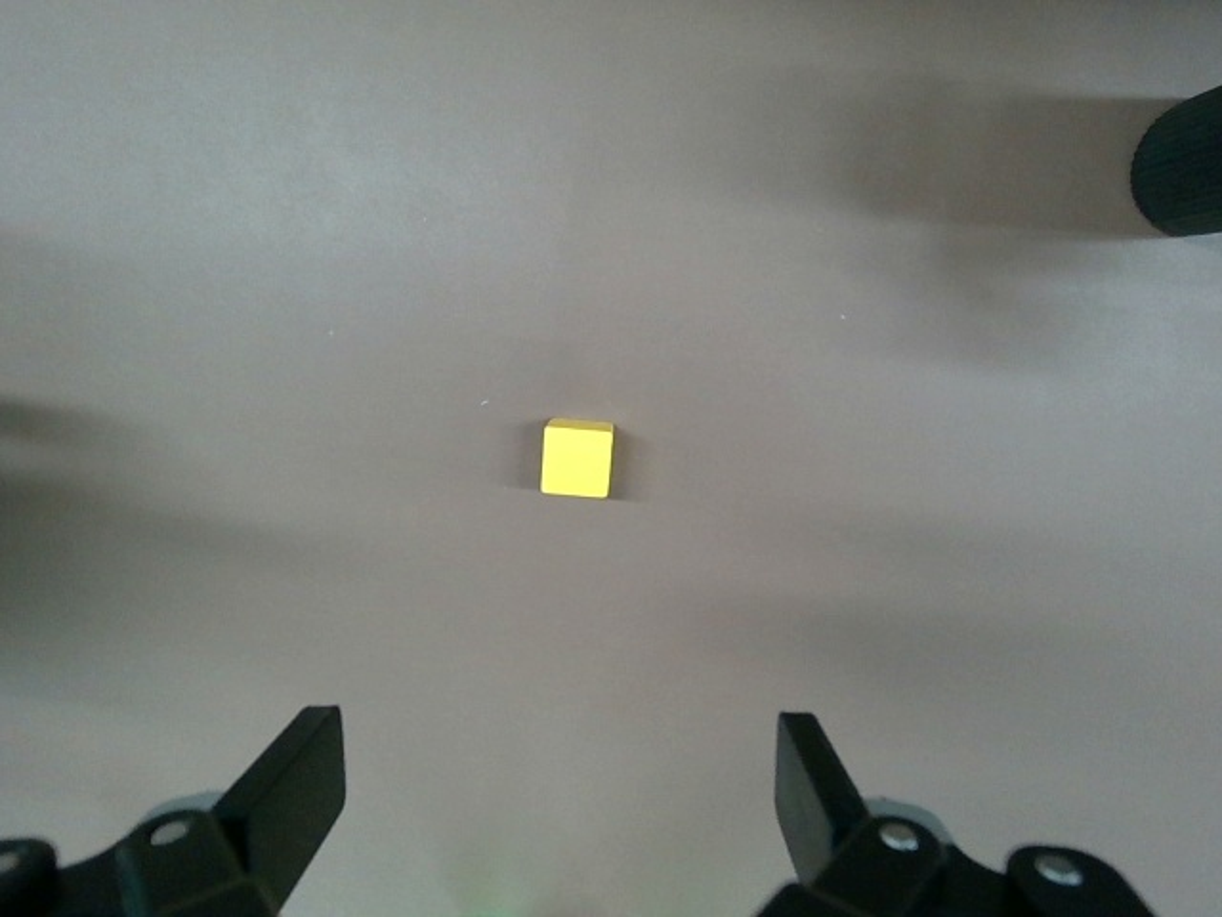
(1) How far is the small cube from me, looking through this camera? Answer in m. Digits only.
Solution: 0.545
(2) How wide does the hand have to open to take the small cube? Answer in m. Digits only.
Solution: 0.055
